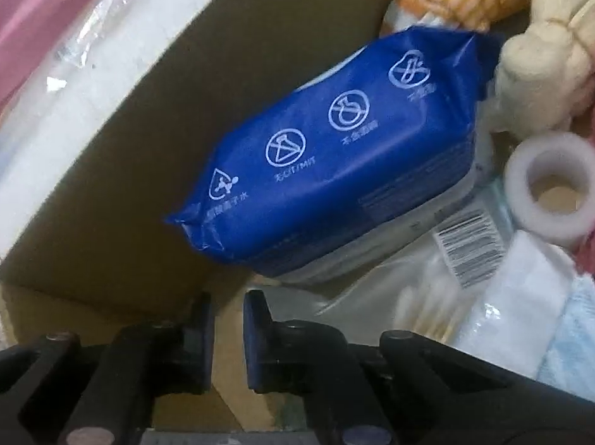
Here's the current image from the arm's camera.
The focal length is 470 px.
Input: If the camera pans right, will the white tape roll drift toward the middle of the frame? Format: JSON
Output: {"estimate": "yes"}
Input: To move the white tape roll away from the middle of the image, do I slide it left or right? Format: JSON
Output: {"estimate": "right"}
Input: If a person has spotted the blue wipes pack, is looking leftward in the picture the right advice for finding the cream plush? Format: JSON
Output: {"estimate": "no"}
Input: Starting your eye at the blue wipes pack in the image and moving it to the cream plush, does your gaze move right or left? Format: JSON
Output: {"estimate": "right"}
